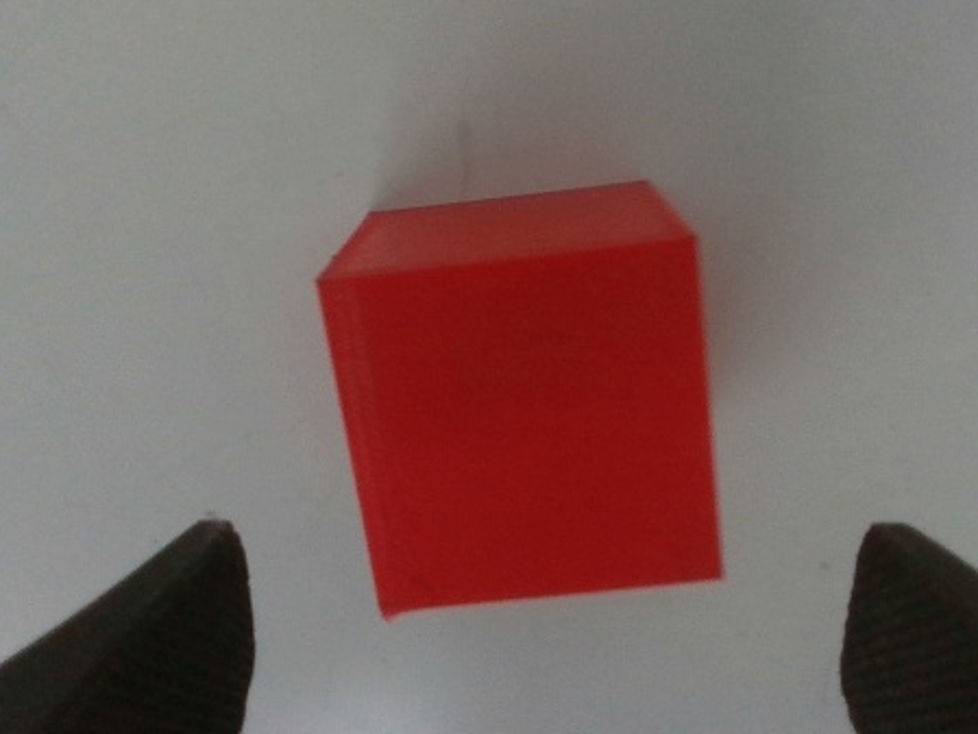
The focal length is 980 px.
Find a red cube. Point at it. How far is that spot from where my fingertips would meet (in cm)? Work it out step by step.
Where the fingertips would meet: pixel (547, 602), depth ≈ 11.9 cm
Red cube: pixel (526, 419), depth ≈ 13.7 cm
Ahead = object depth − fingertip depth = 13.7 − 11.9 = 1.8 cm
Right of the fingertips ≈ -0.2 cm
Down from the fingertips ≈ -2.0 cm
Total distance = √(ahead² + right² + down²) = √(1.8² + (-0.2)² + (-2.0)²) = 2.7 cm
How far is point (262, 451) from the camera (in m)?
0.188
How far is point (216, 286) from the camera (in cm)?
17.8
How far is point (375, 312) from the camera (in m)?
0.132
